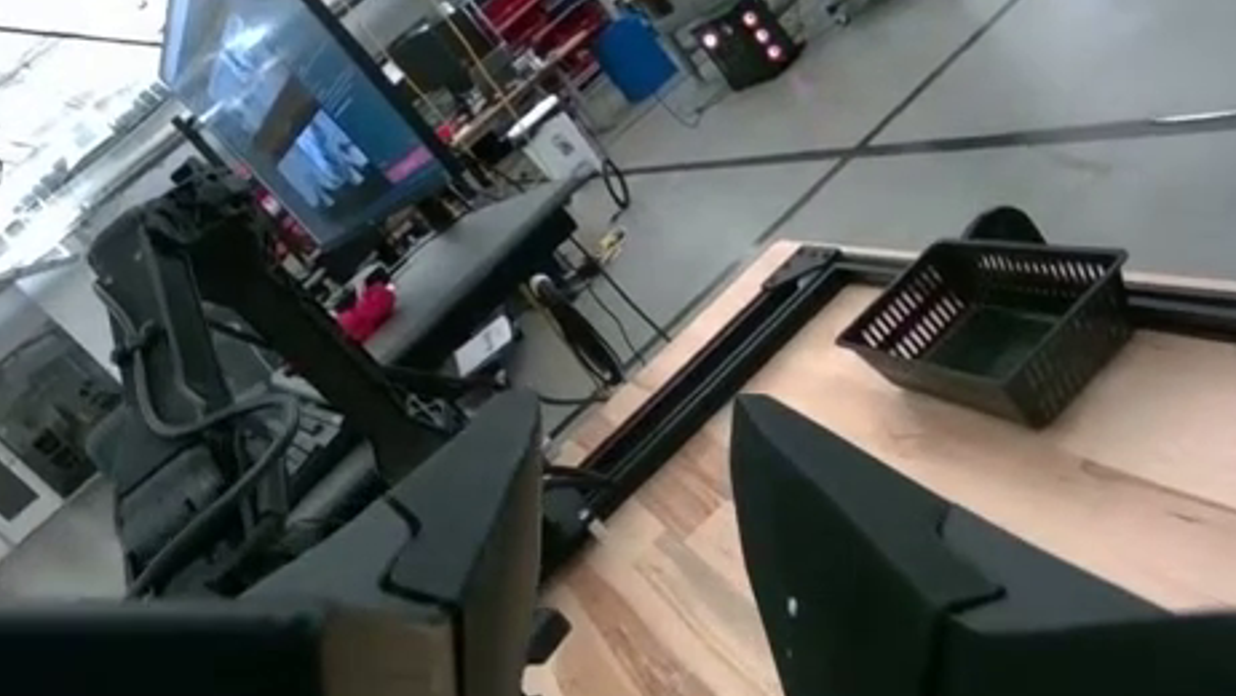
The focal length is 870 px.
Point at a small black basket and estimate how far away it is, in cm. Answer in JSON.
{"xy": [993, 330], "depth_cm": 59.0}
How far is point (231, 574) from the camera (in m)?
0.380
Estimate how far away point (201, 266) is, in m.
0.590
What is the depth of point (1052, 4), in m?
3.384
